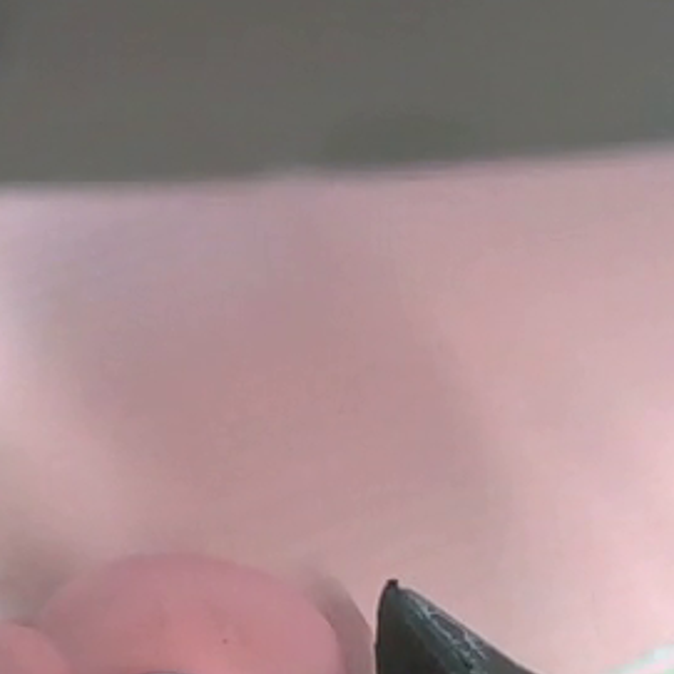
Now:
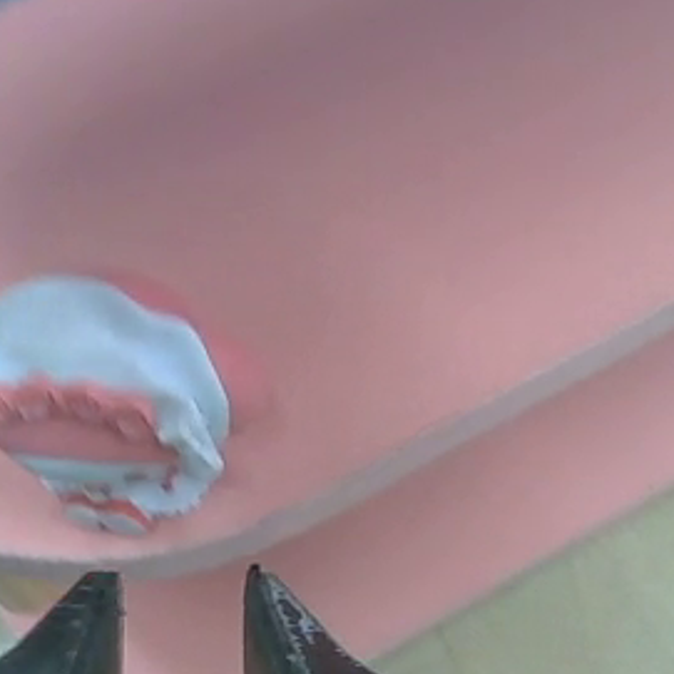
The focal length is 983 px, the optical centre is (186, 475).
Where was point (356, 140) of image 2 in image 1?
[483, 278]
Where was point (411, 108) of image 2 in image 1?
[557, 247]
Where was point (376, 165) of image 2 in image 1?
[504, 318]
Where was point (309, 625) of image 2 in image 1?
on the gripper
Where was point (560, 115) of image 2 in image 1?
out of view
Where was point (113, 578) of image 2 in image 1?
on the gripper
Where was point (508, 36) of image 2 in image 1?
out of view
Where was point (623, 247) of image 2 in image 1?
out of view
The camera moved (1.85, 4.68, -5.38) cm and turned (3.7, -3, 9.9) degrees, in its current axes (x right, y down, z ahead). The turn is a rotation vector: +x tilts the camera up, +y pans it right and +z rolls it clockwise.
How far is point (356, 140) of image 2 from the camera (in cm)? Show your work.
Same point in image 1: (483, 278)
Lens distortion: small
Corrected for the turn = (483, 278) rotated by (-3.7, 3, -9.9) degrees = (502, 288)
Parallax in y = 288 - 140 = 148 px
Pixels from centre = 288 - 475 = -187 px
Depth = (focal length × move down - pixels from centre × move ahead) / parallax = (983 × 4.68 - (-187) × (-5.38)) / 148 = (4600.44 - 1006.06) / 148 = 3594.38 / 148 = 24.3 cm
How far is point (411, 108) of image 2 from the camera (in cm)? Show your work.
Same point in image 1: (557, 247)
Lens distortion: small
Corrected for the turn = (557, 247) rotated by (-3.7, 3, -9.9) degrees = (571, 244)
Parallax in x = 571 - 411 = 160 px
Pixels from centre = 571 - 186 = 385 px
Depth = (focal length × move right - pixels from centre × move ahead) / parallax = (983 × 1.85 - 385 × (-5.38)) / 160 = (1818.55 - (-2071.3)) / 160 = 3889.85 / 160 = 24.3 cm
